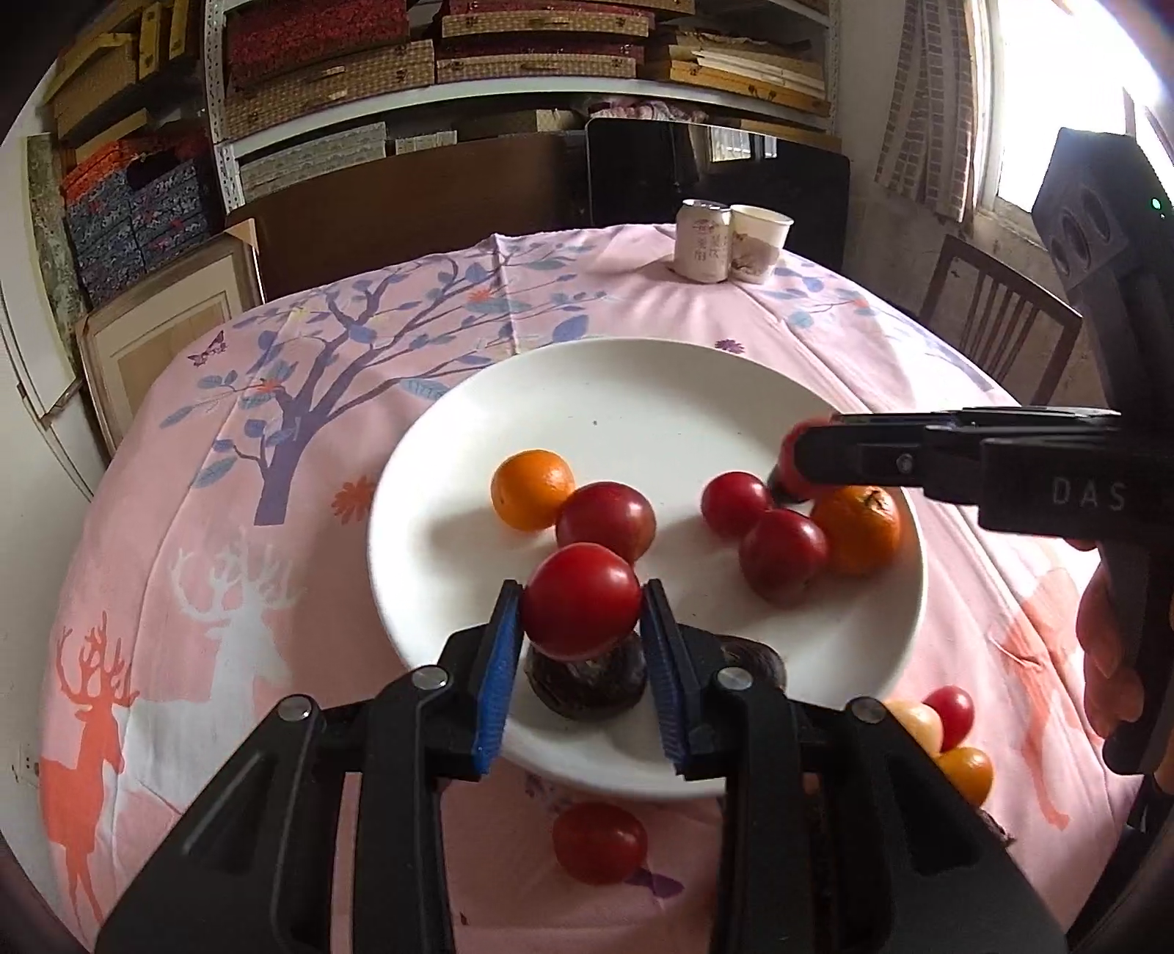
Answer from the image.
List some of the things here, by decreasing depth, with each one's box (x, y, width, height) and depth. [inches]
1. drink can: [674, 199, 57, 84], 16.9 in
2. white paper cup: [729, 205, 64, 78], 16.6 in
3. white plate: [369, 339, 556, 460], 10.6 in
4. beige egg: [885, 700, 59, 58], 4.3 in

